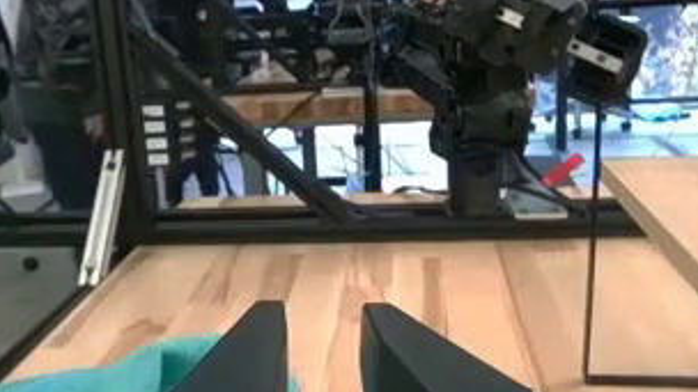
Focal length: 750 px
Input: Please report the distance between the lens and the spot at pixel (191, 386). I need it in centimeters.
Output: 7.5
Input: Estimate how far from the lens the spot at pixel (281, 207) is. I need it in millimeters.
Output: 843
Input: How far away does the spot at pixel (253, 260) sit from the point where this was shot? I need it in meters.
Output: 0.745
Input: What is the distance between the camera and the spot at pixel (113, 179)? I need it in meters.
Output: 0.757
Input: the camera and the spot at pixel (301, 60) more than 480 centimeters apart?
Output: no
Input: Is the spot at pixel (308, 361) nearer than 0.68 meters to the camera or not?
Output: yes
